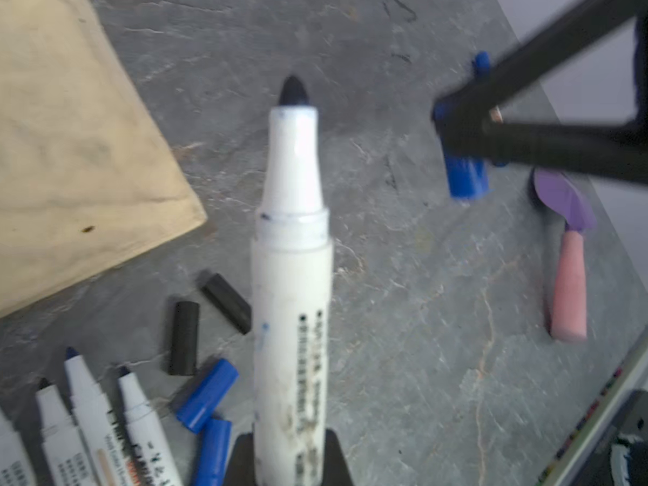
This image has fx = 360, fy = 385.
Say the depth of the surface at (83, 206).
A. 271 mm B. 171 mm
B
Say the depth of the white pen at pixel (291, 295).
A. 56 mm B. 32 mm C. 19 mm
A
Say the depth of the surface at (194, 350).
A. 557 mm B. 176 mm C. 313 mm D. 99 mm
B
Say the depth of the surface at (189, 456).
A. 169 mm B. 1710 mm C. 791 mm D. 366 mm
A
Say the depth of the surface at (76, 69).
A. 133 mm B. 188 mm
B
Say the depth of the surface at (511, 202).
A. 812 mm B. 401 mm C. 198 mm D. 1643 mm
B
